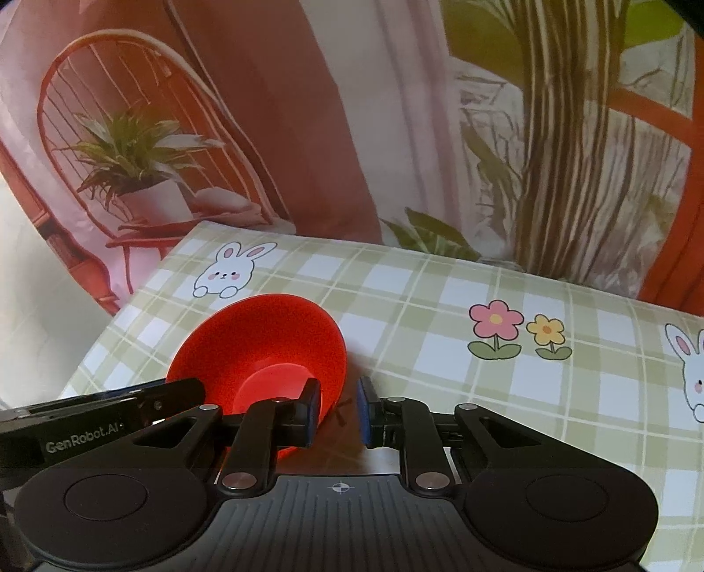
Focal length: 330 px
Measured from the camera, the farther of the point at (292, 95) and the point at (529, 147) is the point at (292, 95).
Going straight from the point at (407, 469) to the point at (292, 95) covers 282 mm.
The depth of the point at (141, 315) exceeds that of the point at (588, 163) by 150 mm.
In this image, the depth of the point at (407, 469) is roughly 60 mm.
From the viewpoint of this photo, the point at (97, 108) is 275 mm away.
Looking through the camera, the point at (395, 413) is about 98 mm away.
